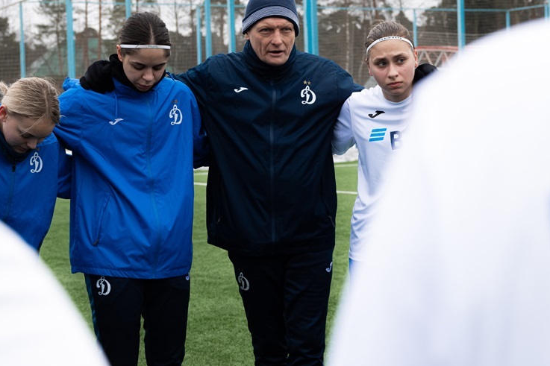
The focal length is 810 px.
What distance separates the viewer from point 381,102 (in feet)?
13.7

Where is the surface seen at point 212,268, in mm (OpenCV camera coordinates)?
(-603, 825, 7907)

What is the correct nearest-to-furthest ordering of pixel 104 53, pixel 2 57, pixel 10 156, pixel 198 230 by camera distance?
pixel 10 156, pixel 198 230, pixel 2 57, pixel 104 53

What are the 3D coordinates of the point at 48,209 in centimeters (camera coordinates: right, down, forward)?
(-110, 12, 397)

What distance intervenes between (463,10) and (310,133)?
13.1 meters

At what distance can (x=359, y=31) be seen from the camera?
59.3 feet

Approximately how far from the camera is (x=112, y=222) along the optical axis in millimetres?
3902

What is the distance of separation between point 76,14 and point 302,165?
15.4 metres

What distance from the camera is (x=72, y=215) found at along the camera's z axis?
401cm

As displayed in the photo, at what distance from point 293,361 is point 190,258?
72 centimetres

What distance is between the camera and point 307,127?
4.15m

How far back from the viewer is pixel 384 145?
4084 millimetres

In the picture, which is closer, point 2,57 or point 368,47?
point 368,47

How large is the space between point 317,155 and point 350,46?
1395cm

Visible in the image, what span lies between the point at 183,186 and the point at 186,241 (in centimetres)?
27

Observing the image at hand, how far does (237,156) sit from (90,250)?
33.6 inches

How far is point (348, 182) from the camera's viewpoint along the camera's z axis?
13806 mm

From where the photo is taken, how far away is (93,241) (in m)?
3.91

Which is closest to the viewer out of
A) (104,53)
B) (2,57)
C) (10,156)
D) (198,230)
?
(10,156)

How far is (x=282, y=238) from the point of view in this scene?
403 centimetres

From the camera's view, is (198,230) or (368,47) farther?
(198,230)

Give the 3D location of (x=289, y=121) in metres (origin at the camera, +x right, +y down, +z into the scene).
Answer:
(0.07, -0.31, 4.12)
